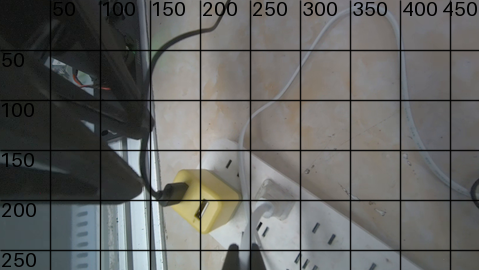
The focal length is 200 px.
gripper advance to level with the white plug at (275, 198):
5 cm.
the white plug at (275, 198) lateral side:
Right.
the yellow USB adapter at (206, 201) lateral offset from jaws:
Left 3 cm.
